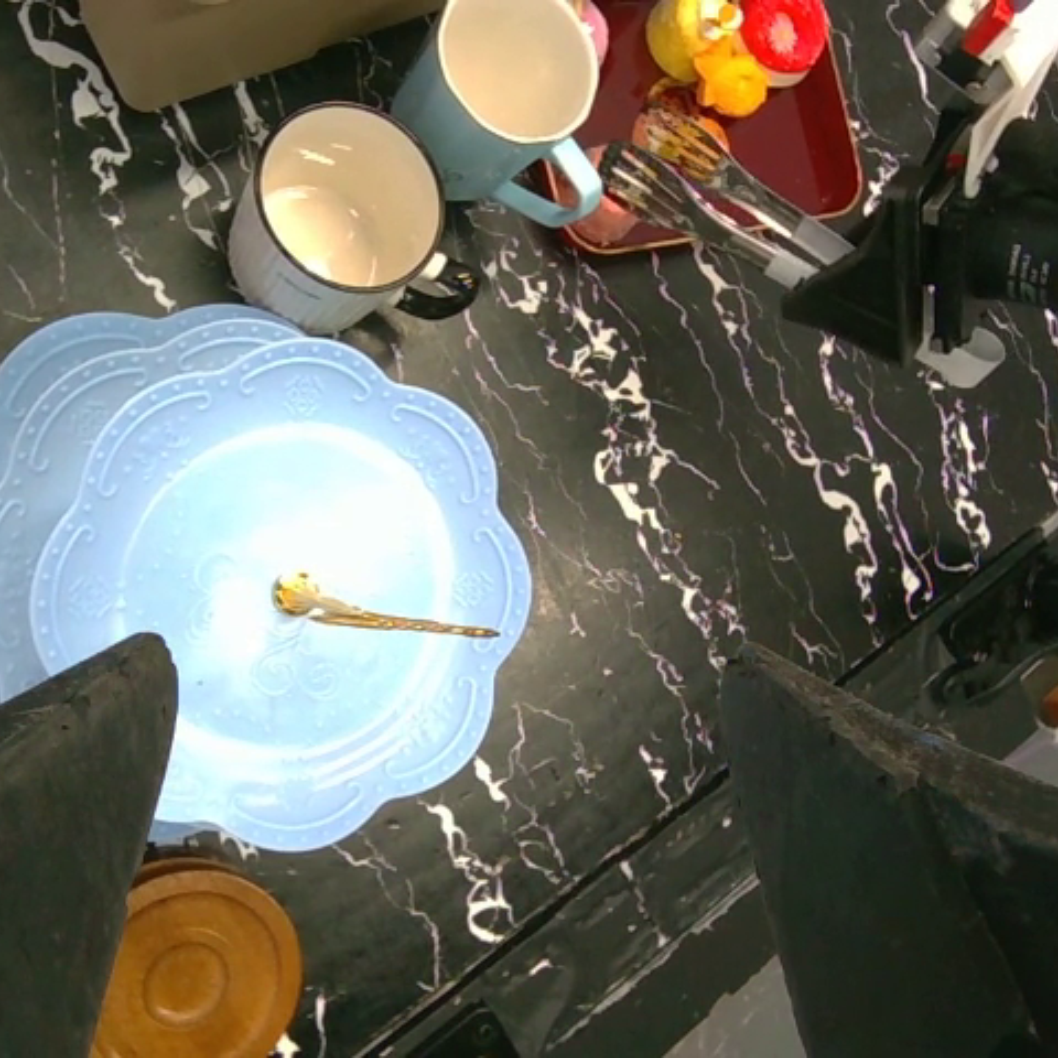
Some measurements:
To fit around the white mug @ (336,225), the fingers should spread eleven centimetres.
The estimated depth of the brown saucer @ (206,964) from the camera is forty-five centimetres.
The camera depth at the white mug @ (336,225) is forty-three centimetres.
In camera coordinates, the light-blue mug @ (492,104) has a depth of forty-four centimetres.
